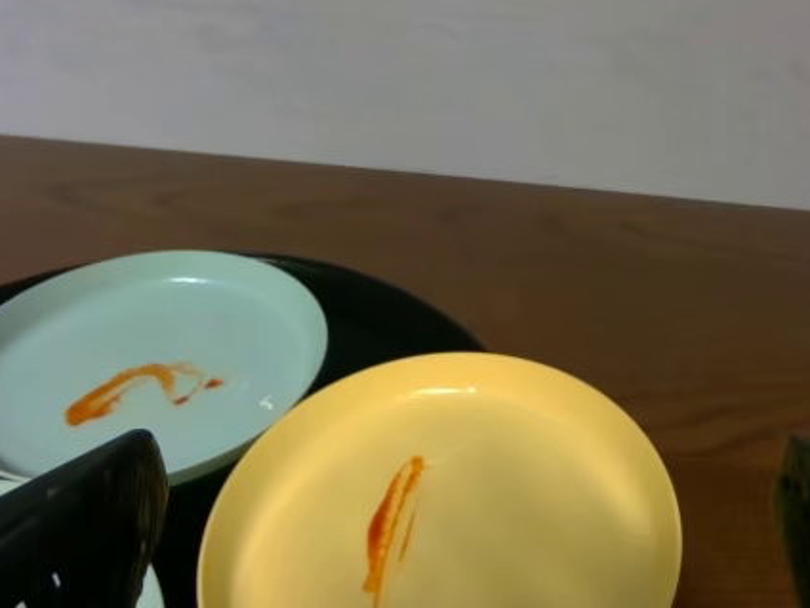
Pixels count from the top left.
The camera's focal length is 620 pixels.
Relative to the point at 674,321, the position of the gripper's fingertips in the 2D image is lower.
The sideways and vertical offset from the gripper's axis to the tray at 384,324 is 2.0 inches left and 4.8 inches down.
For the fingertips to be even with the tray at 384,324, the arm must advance 10.3 inches.
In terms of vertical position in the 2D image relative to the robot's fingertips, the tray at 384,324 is further up.
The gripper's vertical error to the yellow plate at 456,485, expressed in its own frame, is 5.3 inches down.
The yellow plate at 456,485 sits 7.6 inches from the gripper's fingertips.
